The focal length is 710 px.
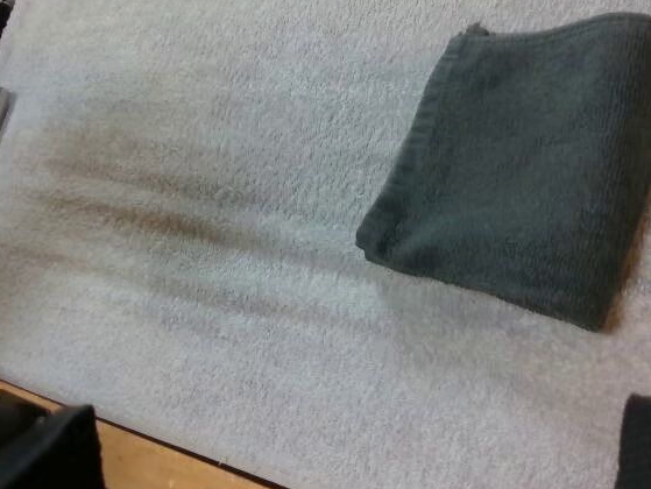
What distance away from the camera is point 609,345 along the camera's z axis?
324 mm

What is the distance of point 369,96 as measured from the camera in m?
0.442

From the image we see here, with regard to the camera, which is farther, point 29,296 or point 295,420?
point 29,296

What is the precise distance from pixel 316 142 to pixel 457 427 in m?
0.200

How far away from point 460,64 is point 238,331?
0.683 feet

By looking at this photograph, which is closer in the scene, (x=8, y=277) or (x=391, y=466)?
(x=391, y=466)

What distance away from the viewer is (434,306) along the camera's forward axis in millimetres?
376

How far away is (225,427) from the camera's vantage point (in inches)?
16.92

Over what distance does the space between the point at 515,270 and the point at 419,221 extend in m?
0.064

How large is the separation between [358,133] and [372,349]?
13.6 centimetres

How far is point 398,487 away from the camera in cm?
36.0

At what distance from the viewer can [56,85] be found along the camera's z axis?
643mm

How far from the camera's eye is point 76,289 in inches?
21.47

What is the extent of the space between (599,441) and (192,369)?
0.251 m

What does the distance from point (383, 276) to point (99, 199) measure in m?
0.271

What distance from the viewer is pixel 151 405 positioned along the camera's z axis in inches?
18.40

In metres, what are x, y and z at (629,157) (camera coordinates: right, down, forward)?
(0.138, -0.039, 0.327)

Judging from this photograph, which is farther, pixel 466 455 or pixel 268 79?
pixel 268 79

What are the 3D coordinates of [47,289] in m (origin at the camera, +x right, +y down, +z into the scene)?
(-0.221, 0.036, 0.565)

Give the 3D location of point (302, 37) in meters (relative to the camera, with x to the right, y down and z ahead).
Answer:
(-0.016, -0.141, 0.487)

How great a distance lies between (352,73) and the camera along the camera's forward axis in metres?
0.454
